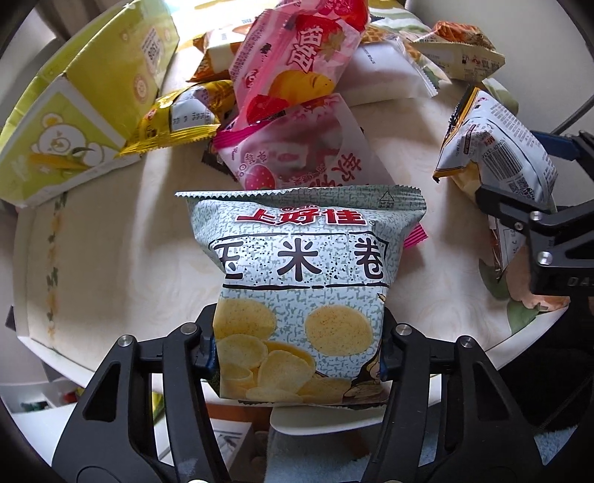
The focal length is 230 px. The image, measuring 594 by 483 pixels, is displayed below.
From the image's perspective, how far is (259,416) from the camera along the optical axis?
0.11 metres

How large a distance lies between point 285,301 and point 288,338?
0.046ft

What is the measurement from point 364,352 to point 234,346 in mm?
49

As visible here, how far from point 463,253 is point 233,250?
157 millimetres

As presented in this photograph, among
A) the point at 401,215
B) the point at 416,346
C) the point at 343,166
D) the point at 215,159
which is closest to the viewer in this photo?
the point at 416,346

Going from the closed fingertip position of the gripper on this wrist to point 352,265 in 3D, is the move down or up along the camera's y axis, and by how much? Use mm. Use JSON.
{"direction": "up", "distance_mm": 21}

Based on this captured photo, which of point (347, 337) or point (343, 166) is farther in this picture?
point (343, 166)

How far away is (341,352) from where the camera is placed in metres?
0.07

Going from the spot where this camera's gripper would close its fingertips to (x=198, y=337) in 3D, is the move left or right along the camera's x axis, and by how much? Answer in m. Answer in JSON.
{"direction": "left", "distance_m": 0.038}

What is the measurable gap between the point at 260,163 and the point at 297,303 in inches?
3.42

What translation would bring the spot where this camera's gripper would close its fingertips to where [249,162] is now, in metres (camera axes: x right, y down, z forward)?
(-0.028, -0.074, 0.002)

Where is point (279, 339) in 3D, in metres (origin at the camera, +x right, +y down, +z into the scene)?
(-0.006, 0.040, 0.075)

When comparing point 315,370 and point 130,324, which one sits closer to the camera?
point 315,370

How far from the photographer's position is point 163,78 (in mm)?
217

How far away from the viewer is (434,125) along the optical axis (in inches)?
6.67

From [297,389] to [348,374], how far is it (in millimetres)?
21

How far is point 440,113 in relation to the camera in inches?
6.85

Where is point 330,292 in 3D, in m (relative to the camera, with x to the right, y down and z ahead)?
(0.012, 0.023, 0.080)

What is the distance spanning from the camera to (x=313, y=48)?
8.9 cm

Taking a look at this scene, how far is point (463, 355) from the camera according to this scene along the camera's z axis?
56 millimetres

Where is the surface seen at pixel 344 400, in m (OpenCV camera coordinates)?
(0.020, 0.072, 0.074)

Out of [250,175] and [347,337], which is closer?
[347,337]

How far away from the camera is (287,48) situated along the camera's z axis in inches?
3.40

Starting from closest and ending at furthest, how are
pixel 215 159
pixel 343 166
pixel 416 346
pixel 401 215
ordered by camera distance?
1. pixel 416 346
2. pixel 401 215
3. pixel 343 166
4. pixel 215 159

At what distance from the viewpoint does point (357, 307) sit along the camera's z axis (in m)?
0.08

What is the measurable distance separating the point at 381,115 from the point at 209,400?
25.8cm

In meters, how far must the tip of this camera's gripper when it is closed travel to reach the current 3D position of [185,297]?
0.08
